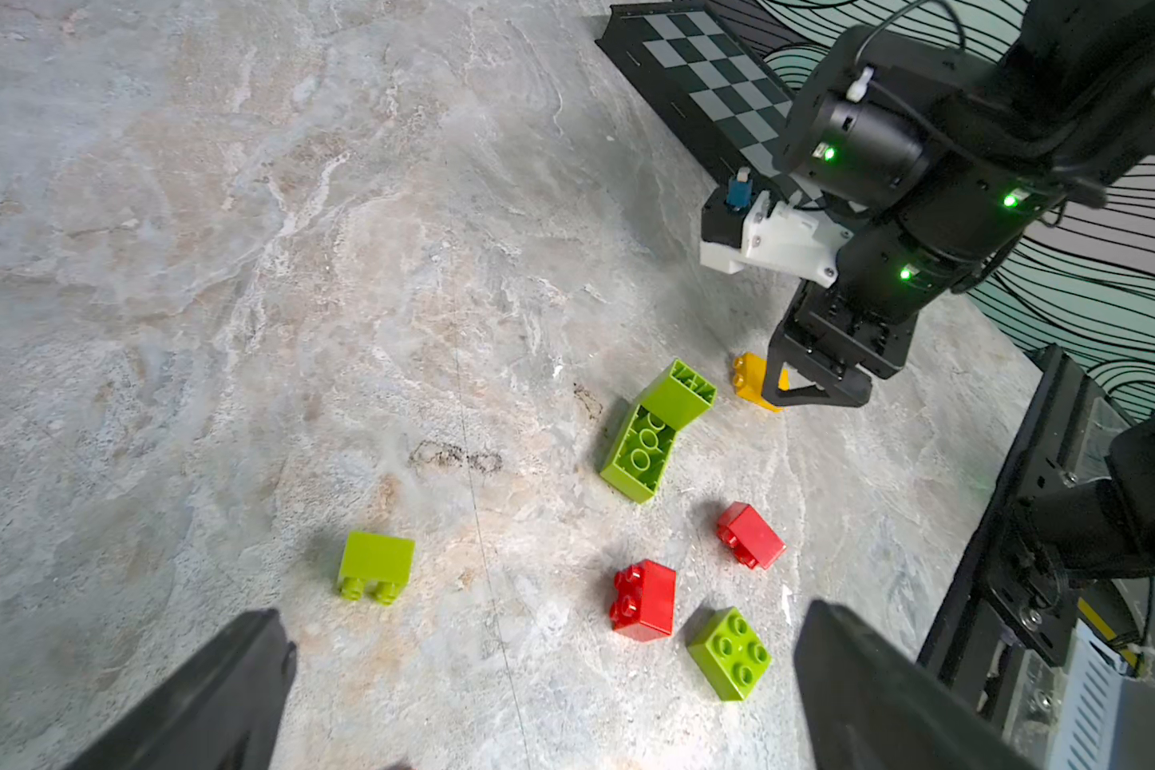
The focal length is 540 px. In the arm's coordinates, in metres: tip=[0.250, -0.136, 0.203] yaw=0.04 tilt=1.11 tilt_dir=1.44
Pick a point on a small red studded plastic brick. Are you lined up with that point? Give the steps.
Small red studded plastic brick: pixel (744, 530)
Going straight down, the gripper lands at: (404, 691)
Error right in the image ≈ 0.192 m
Error up in the image ≈ 0.079 m
Image right, in the arm's axes = (cos(yaw), sin(yaw)) = (cos(0.04), sin(0.04)) = (0.999, 0.040)
Image up, in the arm's axes = (-sin(yaw), cos(yaw)) = (-0.040, 0.999)
Move = error right × image right + error up × image up = 0.192 × (0.999, 0.040) + 0.079 × (-0.040, 0.999) = (0.189, 0.087) m
New position = tip + move = (0.250, -0.136) + (0.189, 0.087) = (0.439, -0.049) m
Distance to move = √(0.189² + 0.087²) = 0.208 m
Lined up (within 0.02 m)? 0.208 ≥ 0.02, so no
